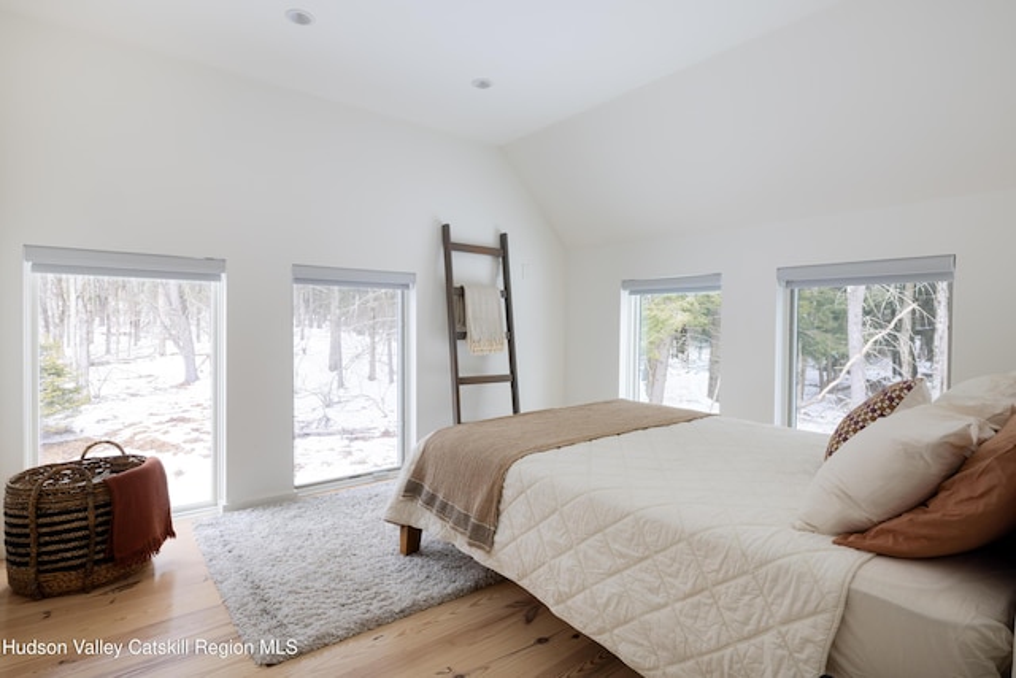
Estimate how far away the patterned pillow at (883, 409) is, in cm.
175.2
